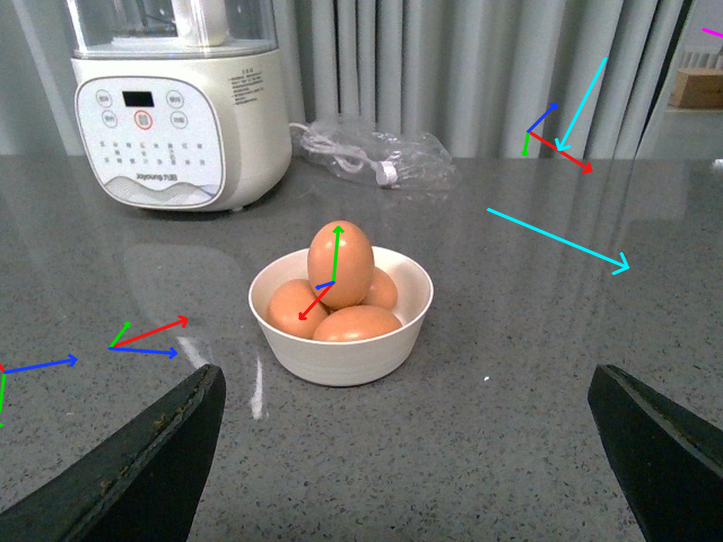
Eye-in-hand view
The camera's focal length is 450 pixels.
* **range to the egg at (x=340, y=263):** 273mm
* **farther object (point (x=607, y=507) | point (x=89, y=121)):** point (x=89, y=121)
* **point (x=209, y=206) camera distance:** 484mm
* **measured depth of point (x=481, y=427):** 253mm
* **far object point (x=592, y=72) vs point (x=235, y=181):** point (x=592, y=72)
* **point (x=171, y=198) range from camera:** 477mm
